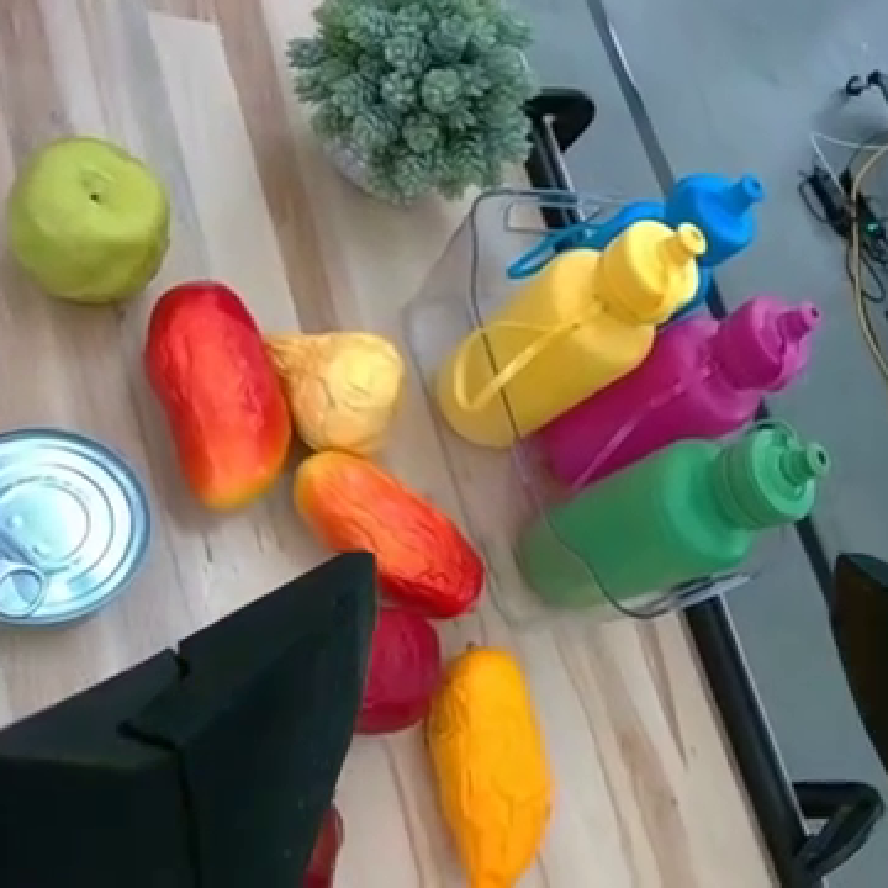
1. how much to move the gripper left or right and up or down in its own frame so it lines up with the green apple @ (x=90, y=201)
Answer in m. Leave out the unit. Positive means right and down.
(-0.211, -0.033)
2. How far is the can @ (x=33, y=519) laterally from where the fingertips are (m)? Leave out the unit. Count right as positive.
-0.219
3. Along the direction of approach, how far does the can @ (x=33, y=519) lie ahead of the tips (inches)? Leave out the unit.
8.1
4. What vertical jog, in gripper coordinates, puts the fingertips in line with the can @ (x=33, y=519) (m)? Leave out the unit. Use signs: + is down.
0.090
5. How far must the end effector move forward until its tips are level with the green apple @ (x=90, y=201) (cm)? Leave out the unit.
28.4
